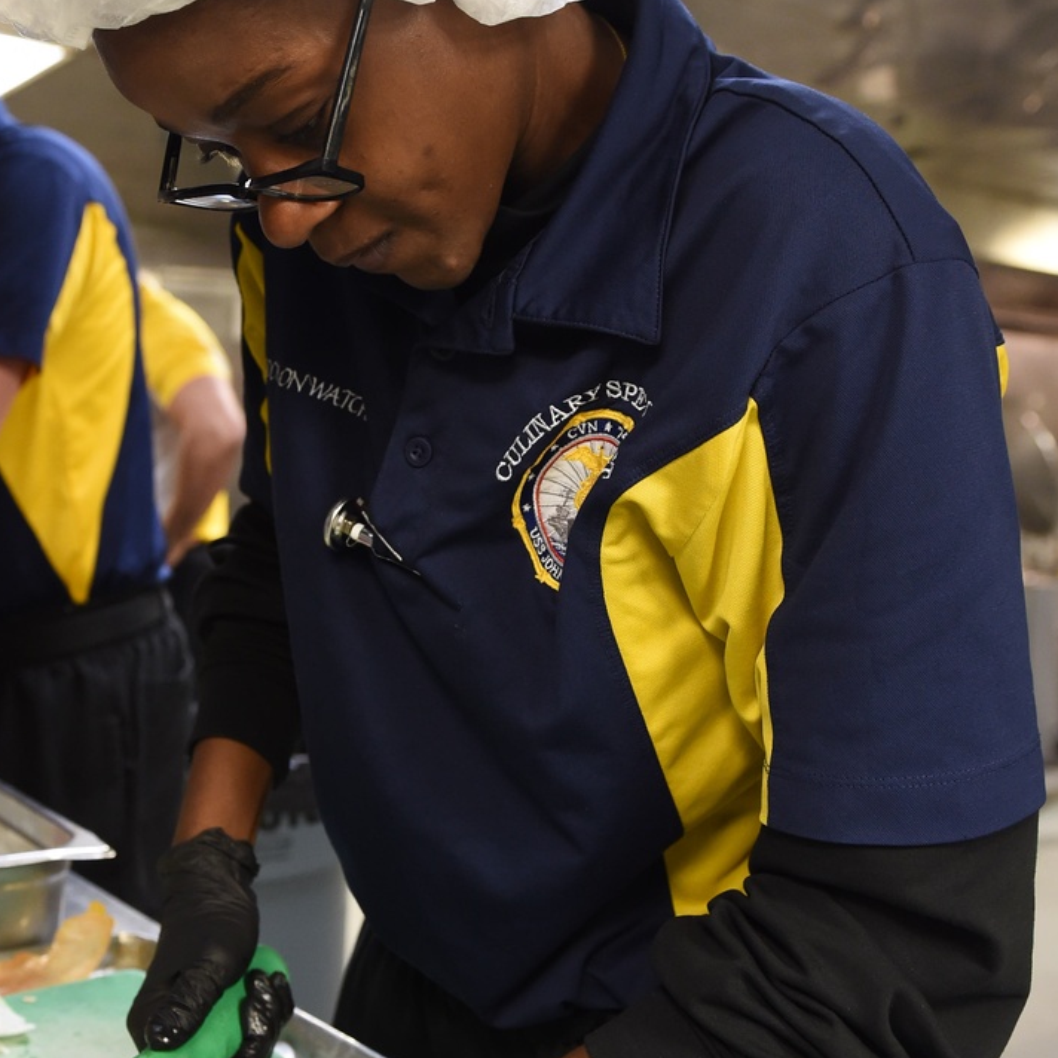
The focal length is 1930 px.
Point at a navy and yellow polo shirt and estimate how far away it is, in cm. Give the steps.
Position in the image: (647, 538)
Endpoints: (495, 1020), (791, 82)
Span in the image = √((791 − 495)² + (1020 − 82)²) = 984 px
Physical span ≈ 45.3 cm
Distance = focal length × physical span / span in the image = 1930 × 45.3 / 984 = 88.9 cm
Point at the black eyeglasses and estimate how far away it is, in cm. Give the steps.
Position in the image: (286, 179)
Endpoints: (168, 205), (373, 2)
Span in the image = √((373 − 168)² + (205 − 2)²) = 289 px
Physical span ≈ 12.8 cm
Distance = focal length × physical span / span in the image = 1930 × 12.8 / 289 = 85.5 cm
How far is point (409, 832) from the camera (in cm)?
97.8
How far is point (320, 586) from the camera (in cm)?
102.5
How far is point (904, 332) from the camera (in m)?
0.79
